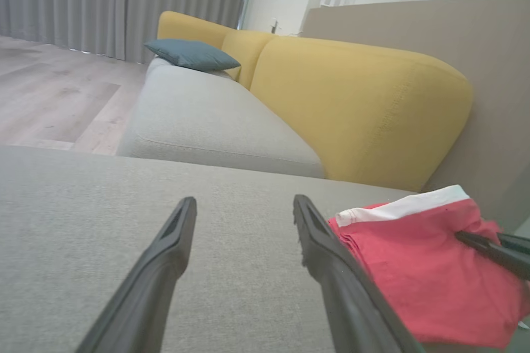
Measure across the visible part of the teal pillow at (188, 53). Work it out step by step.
Actual size ≈ 64.3 cm
Opposite edges: (144, 45), (240, 64)
Size in the image = sqrt((240 - 144)^2 + (64 - 45)^2) = 98 px
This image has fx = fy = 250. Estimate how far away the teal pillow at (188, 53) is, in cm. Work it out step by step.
Distance = focal length * actual size / size in the image = 250 * 64.3 / 98 = 164.0 cm
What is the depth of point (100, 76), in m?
2.172
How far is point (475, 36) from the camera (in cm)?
68.7
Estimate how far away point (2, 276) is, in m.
0.178
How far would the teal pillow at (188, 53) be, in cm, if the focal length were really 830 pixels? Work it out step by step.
Distance = focal length * actual size / size in the image = 830 * 64.3 / 98 = 544.6 cm
